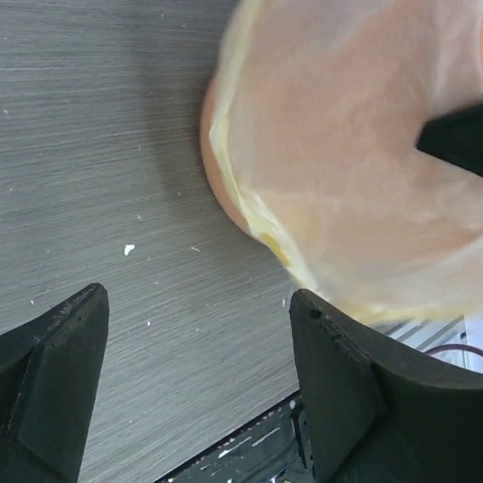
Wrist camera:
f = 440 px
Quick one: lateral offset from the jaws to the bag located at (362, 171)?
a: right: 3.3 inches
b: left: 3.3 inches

a

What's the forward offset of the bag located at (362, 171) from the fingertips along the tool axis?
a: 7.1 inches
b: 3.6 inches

b

